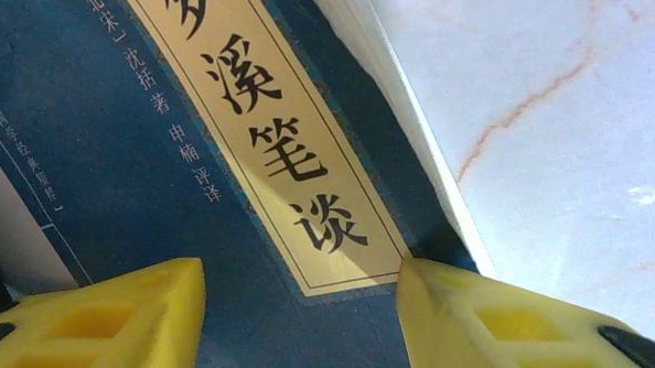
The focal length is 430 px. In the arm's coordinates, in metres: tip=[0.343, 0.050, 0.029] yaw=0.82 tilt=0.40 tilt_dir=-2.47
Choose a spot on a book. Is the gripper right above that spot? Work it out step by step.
Book: pixel (161, 92)
Where the gripper would land: (322, 251)
Offset right in the image ≈ -0.042 m
Offset up in the image ≈ 0.035 m
Image right, in the arm's axes = (cos(yaw), sin(yaw)) = (cos(0.82), sin(0.82)) = (0.682, 0.731)
Image up, in the arm's axes = (-sin(yaw), cos(yaw)) = (-0.731, 0.682)
Move = offset right * image right + offset up * image up = -0.042 * (0.682, 0.731) + 0.035 * (-0.731, 0.682) = (-0.054, -0.007) m
New position = tip + move = (0.343, 0.050) + (-0.054, -0.007) = (0.289, 0.043) m
Distance to move = sqrt((-0.054)^2 + (-0.007)^2) = 0.054 m
Lined up (within 0.02 m)? 0.054 >= 0.02, so no
